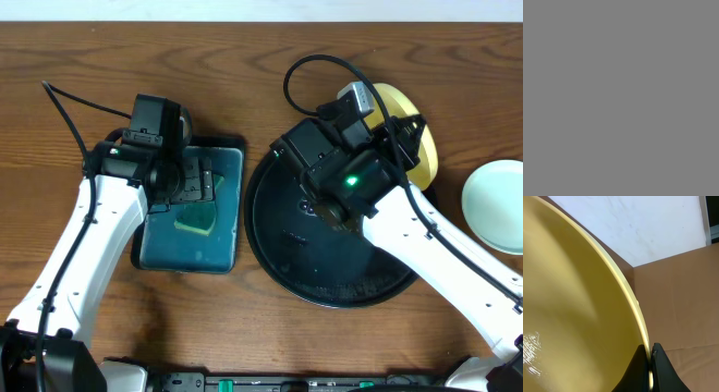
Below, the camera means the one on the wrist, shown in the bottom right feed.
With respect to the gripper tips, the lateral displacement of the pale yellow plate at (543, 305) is 79 millimeters left.
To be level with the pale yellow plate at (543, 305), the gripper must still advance 48 millimeters.
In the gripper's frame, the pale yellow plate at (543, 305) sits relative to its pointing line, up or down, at 6 millimeters up.
